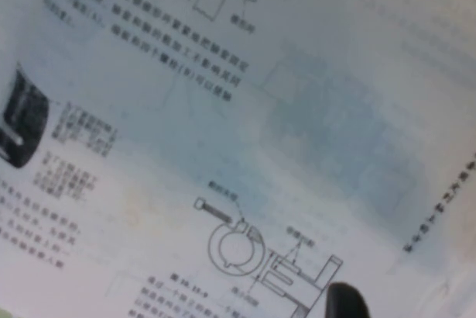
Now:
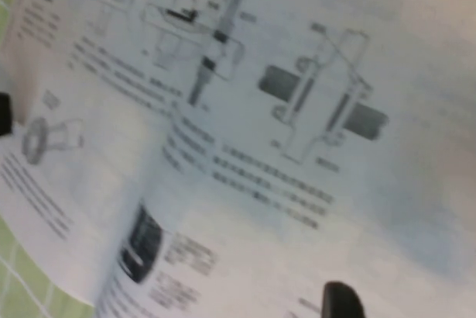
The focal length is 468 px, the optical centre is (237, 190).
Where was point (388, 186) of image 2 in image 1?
[305, 49]
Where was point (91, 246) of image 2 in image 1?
out of view
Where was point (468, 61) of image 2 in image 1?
out of view
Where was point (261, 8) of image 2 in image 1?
out of view
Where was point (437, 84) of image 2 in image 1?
out of view
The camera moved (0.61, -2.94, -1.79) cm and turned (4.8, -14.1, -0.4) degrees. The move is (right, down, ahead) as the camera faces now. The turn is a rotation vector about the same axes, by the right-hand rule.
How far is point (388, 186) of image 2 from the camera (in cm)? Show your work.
Same point in image 1: (305, 49)
Lens distortion: small
With the camera's turn undone = (305, 49) rotated by (-4.8, 14.1, 0.4) degrees = (428, 84)
Shift in y = 84 − 186 = -102 px
Pixels from centre = 84 − 190 = -106 px
Depth = (focal length × move down − pixels from centre × move ahead) ÷ shift = (468 × (-2.94) − (-106) × (-1.79)) ÷ (-102) = (-1375.92 − 189.74) ÷ (-102) = -1565.66 ÷ (-102) = 15.3 cm
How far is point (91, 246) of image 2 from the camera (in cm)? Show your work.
Same point in image 1: out of view, so can't triangulate
Depth by eye ≈ 23.9 cm
